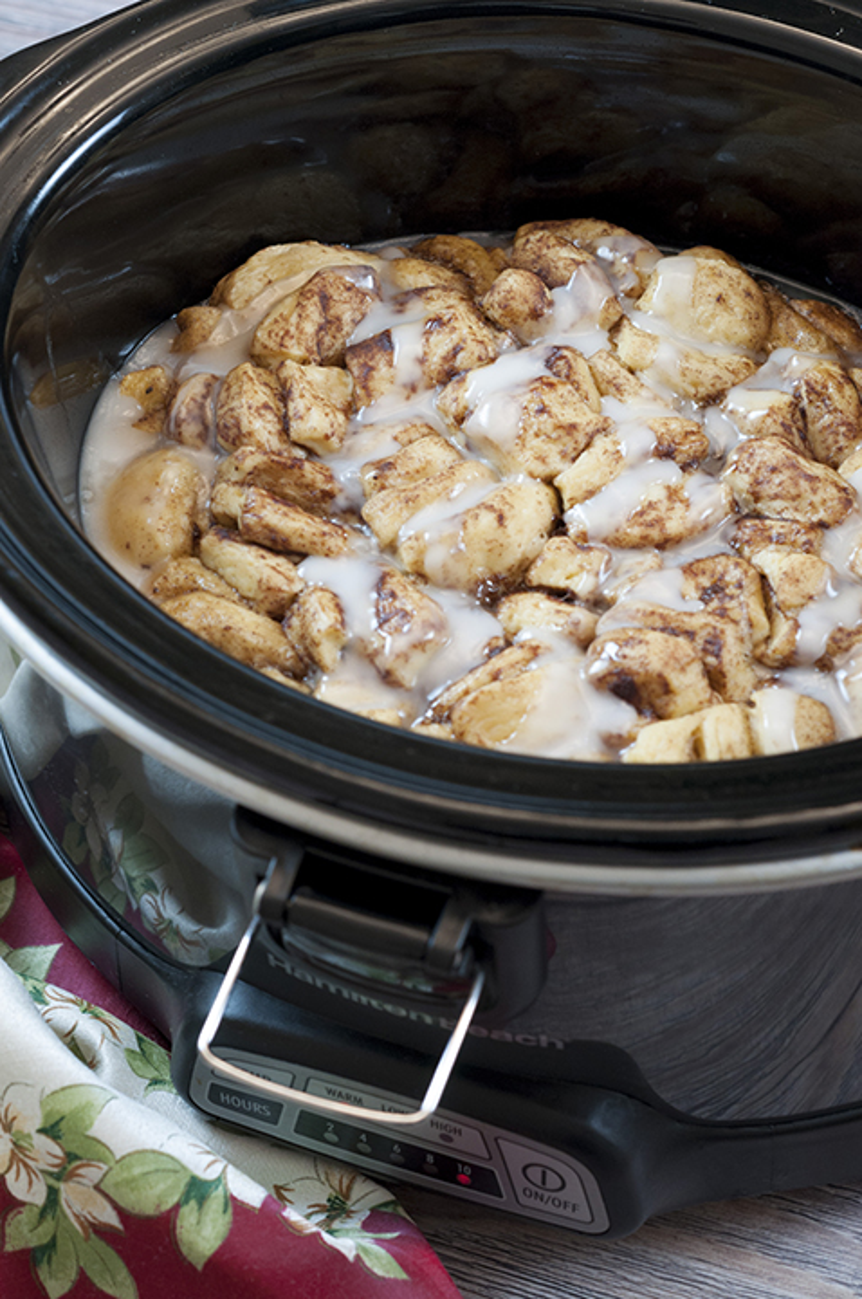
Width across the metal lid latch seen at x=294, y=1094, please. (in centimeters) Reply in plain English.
A grasp on the metal lid latch seen at x=294, y=1094 requires a jaw opening of about 5.9 cm.

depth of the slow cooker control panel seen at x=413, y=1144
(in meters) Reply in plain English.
The slow cooker control panel seen at x=413, y=1144 appears at a camera distance of 0.552 m.

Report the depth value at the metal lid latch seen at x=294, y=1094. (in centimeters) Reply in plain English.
Seen from the camera, the metal lid latch seen at x=294, y=1094 lies at a depth of 49.1 cm.

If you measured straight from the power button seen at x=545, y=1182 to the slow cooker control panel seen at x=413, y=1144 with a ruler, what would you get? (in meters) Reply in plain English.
Measured in 3D, the distance from the power button seen at x=545, y=1182 to the slow cooker control panel seen at x=413, y=1144 is 0.039 m.

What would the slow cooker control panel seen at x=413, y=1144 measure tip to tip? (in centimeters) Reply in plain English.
Judging from the image, the slow cooker control panel seen at x=413, y=1144 is about 12.3 cm long.

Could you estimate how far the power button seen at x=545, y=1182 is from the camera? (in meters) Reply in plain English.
The power button seen at x=545, y=1182 has a depth from the camera of 0.546 m.

